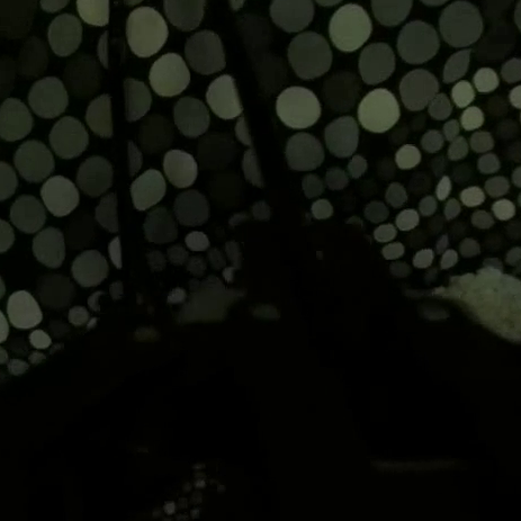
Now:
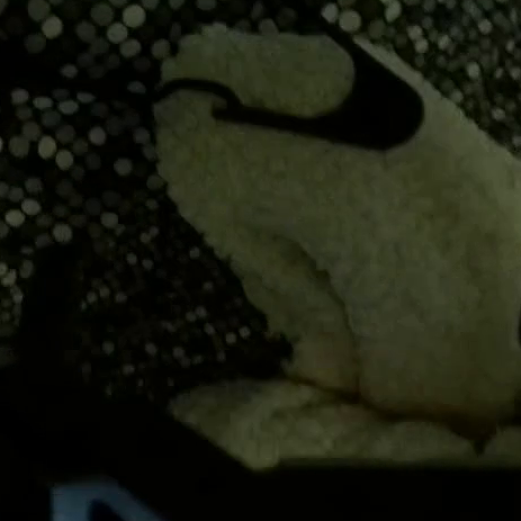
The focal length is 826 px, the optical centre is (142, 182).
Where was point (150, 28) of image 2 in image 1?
[420, 234]
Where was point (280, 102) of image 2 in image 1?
out of view
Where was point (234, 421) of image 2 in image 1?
out of view
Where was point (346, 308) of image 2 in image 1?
out of view
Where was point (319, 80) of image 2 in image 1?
out of view
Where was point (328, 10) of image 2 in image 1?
out of view
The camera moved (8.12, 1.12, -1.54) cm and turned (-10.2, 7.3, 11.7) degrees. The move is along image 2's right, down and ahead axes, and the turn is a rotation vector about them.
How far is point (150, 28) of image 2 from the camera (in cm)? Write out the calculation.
Match in image 1: (420, 234)
Lens distortion: small
Without the rotation = (420, 234) rotated by (10.2, -7.3, -11.7) degrees = (299, 42)
Disparity in x = 299 − 150 = 149 px
Pixels from centre = 299 − 142 = 157 px
Depth = (focal length × move right − pixels from centre × move ahead) / disparity = (826 × 8.12 − 157 × (-1.54)) / 149 = (6707.12 − (-241.78)) / 149 = 6948.9 / 149 = 46.6 cm
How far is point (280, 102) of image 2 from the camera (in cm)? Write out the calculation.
Match in image 1: out of view, so can't triangulate
Depth by eye ≈ 44.5 cm
